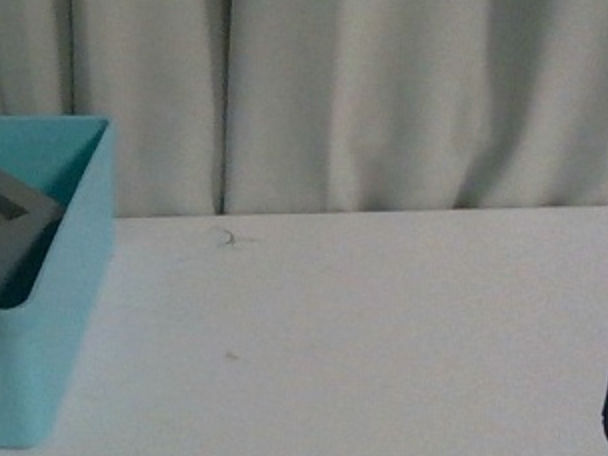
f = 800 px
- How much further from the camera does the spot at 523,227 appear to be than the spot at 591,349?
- About 12.6 cm
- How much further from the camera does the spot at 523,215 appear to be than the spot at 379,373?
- About 17.6 cm
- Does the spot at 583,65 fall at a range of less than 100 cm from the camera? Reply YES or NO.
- YES
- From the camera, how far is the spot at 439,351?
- About 53.0 cm
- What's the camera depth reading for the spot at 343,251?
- About 62.4 cm
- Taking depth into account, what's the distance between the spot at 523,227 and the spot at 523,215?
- About 1.9 cm
